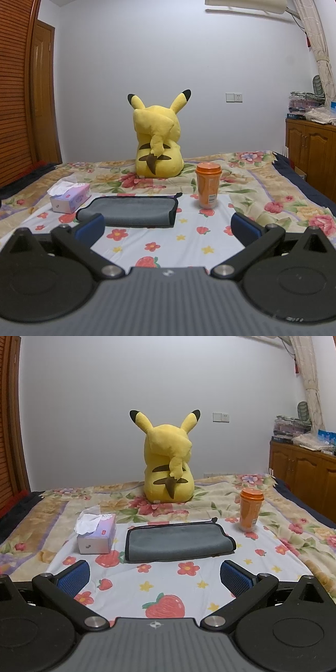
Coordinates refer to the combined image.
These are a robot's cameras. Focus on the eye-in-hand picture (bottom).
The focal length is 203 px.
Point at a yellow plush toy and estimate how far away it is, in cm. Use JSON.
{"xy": [168, 473], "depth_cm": 87.5}
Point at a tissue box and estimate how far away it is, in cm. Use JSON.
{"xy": [97, 534], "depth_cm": 53.3}
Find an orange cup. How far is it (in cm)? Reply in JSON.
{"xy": [249, 513], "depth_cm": 60.6}
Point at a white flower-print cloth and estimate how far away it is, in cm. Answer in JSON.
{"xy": [170, 588], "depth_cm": 42.5}
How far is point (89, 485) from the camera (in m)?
1.902
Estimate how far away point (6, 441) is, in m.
0.745
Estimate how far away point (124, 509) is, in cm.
86.6
